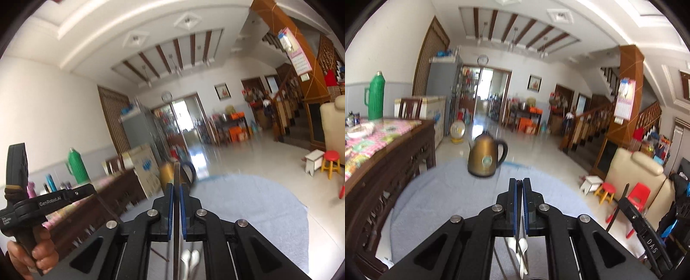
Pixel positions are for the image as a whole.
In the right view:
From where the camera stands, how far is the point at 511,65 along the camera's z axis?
400.7cm

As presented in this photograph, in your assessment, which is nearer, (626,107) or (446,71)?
(626,107)

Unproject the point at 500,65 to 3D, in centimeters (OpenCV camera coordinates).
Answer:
(-56.2, -284.3, 393.9)

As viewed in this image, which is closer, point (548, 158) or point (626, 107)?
point (626, 107)

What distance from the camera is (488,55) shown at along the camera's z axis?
365.4cm

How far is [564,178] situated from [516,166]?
57.54 inches

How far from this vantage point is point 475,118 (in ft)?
14.78

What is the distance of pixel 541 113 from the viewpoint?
4.19m

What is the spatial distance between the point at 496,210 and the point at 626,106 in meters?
2.41

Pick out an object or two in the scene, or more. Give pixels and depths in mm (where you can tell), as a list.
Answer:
- dark wooden table (388, 155)
- metal utensil (510, 243): 347 mm
- light blue cloth (448, 194): 493 mm
- white spoon (523, 245): 345 mm
- green thermos (376, 95)
- bronze kettle (485, 158): 647 mm

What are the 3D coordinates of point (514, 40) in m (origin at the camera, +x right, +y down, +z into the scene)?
(-0.068, -3.040, 2.827)

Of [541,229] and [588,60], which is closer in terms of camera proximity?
[541,229]

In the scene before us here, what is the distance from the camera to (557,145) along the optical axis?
3.79m

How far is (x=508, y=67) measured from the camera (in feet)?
13.15

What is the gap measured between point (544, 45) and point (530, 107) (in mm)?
2037

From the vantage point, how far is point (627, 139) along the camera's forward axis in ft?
5.49

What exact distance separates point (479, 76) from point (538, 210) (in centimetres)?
476.4

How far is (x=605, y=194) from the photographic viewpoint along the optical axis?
147.9 cm
